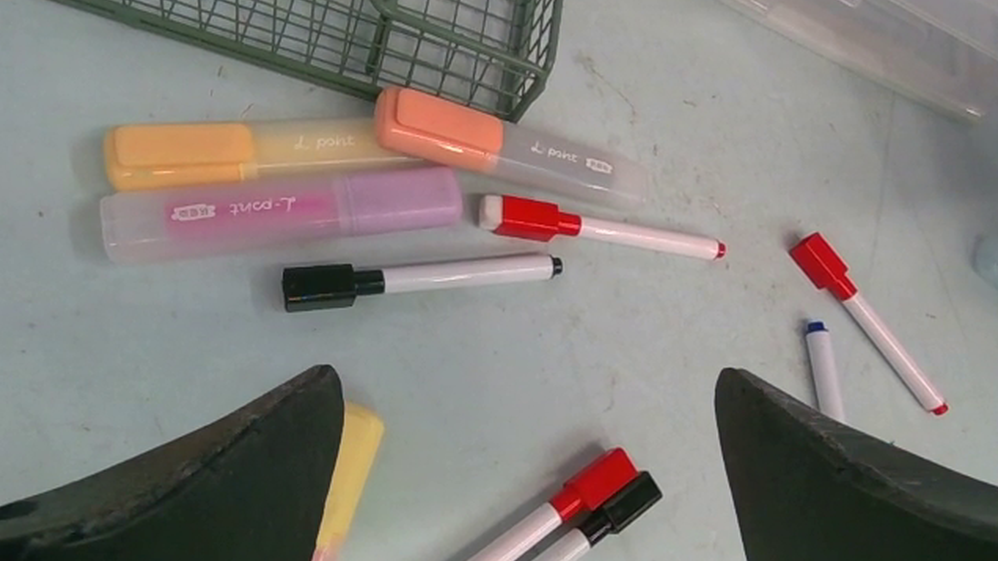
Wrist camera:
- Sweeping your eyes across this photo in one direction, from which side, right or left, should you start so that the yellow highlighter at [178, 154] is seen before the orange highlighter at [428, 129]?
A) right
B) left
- B
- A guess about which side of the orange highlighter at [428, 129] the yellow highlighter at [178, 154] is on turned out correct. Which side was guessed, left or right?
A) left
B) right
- A
